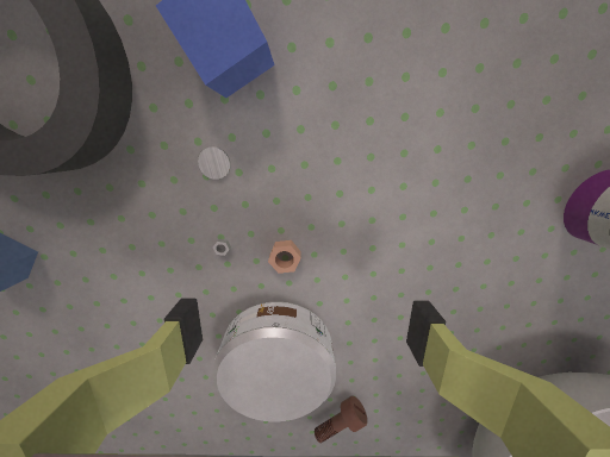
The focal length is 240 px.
Input: If you measured straight from the cube at (x=219, y=41) to the nut at (x=219, y=250) with a ruler, what would you get, in metres? Roughly is fine.
Output: 0.12 m
Input: From the camera, how far is the cube at (x=219, y=41), in metres? Roughly is fine.
Output: 0.10 m
Input: what's the real distance the can at (x=275, y=362) to the bolt at (x=342, y=420)
Answer in metres. Roughly is fine.
Output: 0.10 m
